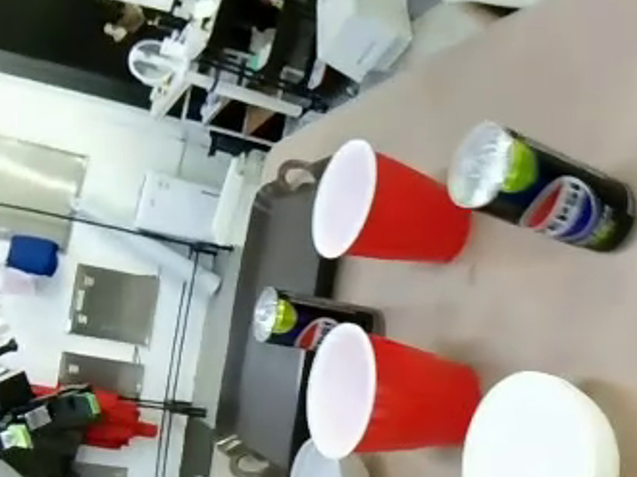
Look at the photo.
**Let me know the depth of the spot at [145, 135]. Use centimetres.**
497.5 centimetres

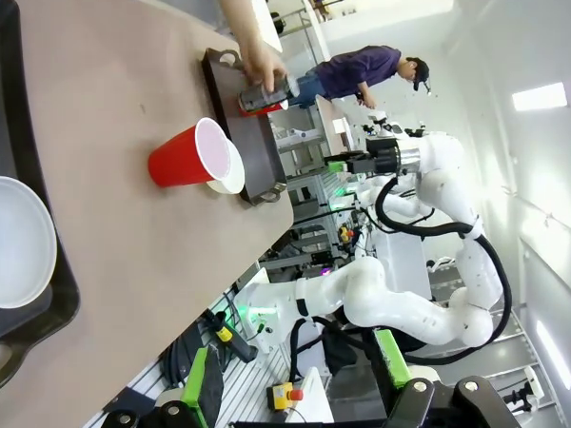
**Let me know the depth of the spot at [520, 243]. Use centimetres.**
332.9 centimetres

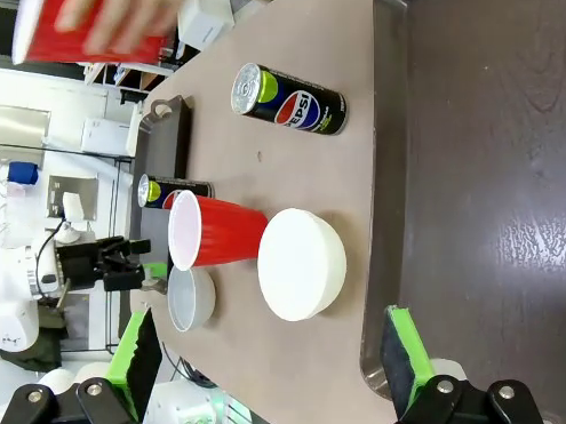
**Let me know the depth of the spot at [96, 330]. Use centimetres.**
426.1 centimetres

